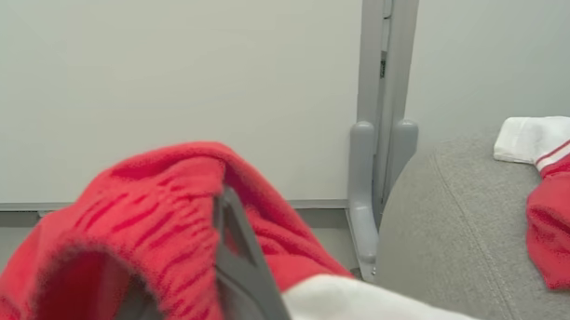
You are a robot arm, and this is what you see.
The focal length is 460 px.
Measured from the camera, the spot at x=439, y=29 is 747 millimetres away.
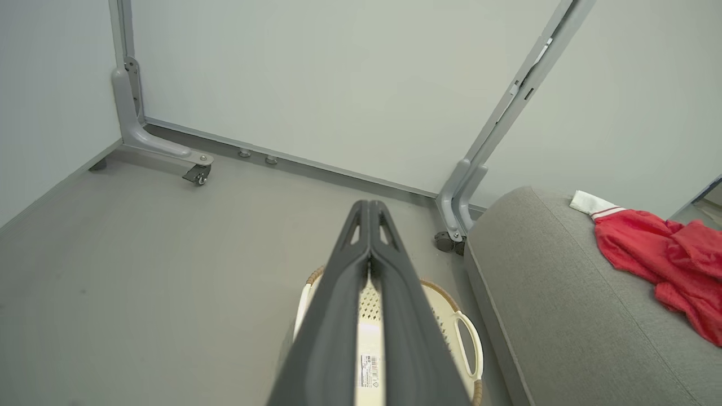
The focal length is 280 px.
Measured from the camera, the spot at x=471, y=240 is 735 millimetres away.
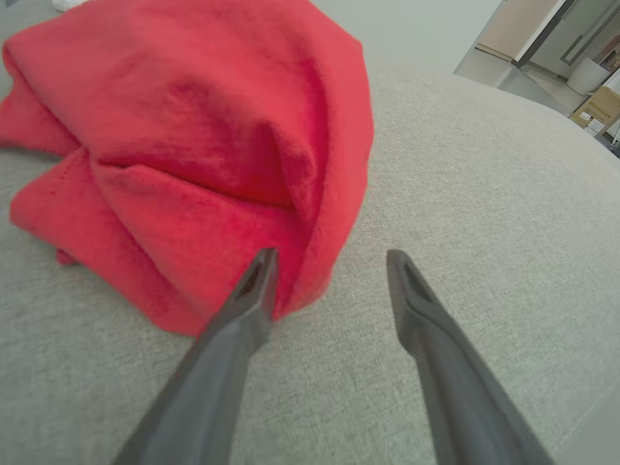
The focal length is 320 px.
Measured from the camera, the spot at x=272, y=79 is 113 millimetres away.
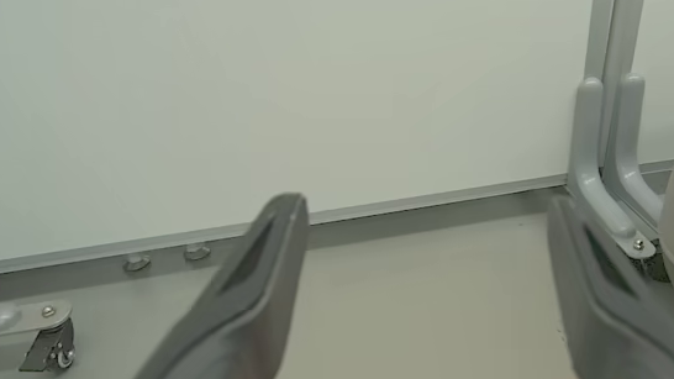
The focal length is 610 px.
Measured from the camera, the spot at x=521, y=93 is 833 millimetres away.
